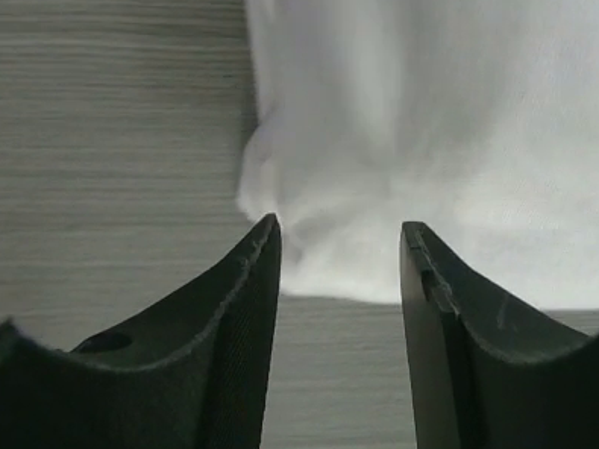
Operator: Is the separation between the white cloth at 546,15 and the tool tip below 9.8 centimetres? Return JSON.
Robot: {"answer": true}
